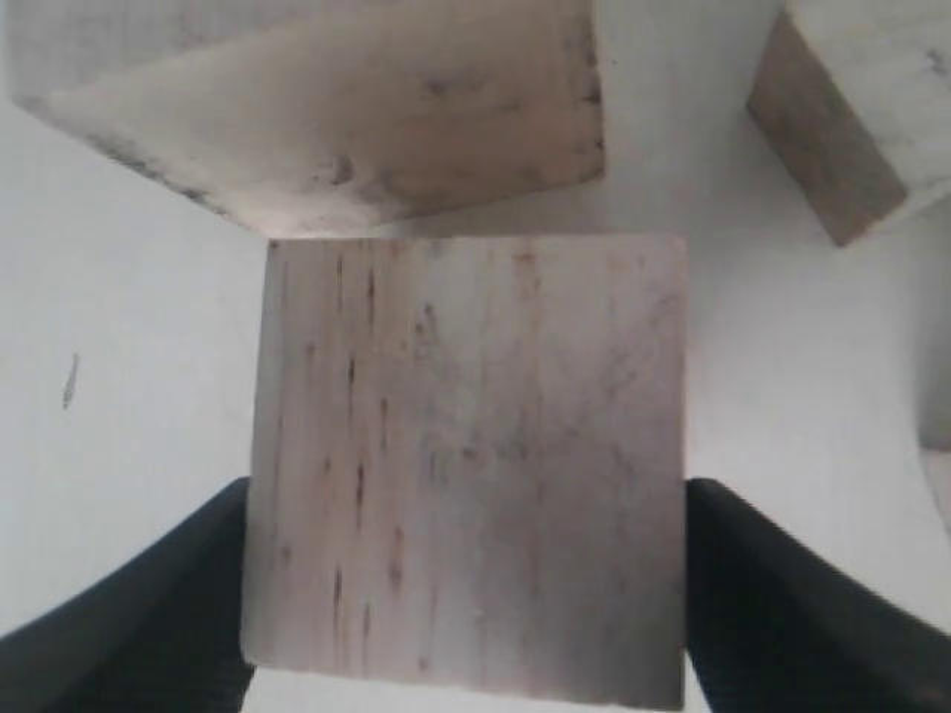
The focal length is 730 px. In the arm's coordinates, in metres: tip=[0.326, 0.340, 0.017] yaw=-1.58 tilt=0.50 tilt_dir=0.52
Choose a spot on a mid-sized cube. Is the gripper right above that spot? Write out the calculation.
Mid-sized cube: at (468, 461)
Where the gripper would land: (482, 531)
Gap right in the picture ~ 0.005 m
Gap up in the picture ~ 0.014 m
Picture right, in the arm's axes = (cos(yaw), sin(yaw)) = (cos(-1.58), sin(-1.58)) = (-0.009, -1.000)
Picture up, in the arm's axes = (-sin(yaw), cos(yaw)) = (1.000, -0.009)
Move = gap right * picture right + gap up * picture up = 0.005 * (-0.009, -1.000) + 0.014 * (1.000, -0.009) = (0.014, -0.005) m
New position = tip + move = (0.326, 0.340) + (0.014, -0.005) = (0.340, 0.335) m
Length of the move = sqrt(0.014**2 + (-0.005)**2) = 0.015 m
Lined up (within 0.02 m)? 0.015 < 0.02, so yes
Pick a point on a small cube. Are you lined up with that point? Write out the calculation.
Small cube: at (862, 106)
Where the gripper would land: (482, 531)
Gap right in the picture ~ 0.057 m
Gap up in the picture ~ 0.067 m
Picture right, in the arm's axes = (cos(yaw), sin(yaw)) = (cos(-1.58), sin(-1.58)) = (-0.009, -1.000)
Picture up, in the arm's axes = (-sin(yaw), cos(yaw)) = (1.000, -0.009)
Move = gap right * picture right + gap up * picture up = 0.057 * (-0.009, -1.000) + 0.067 * (1.000, -0.009) = (0.066, -0.058) m
New position = tip + move = (0.326, 0.340) + (0.066, -0.058) = (0.392, 0.282) m
Length of the move = sqrt(0.066**2 + (-0.058)**2) = 0.088 m
Lined up (within 0.02 m)? 0.088 >= 0.02, so no
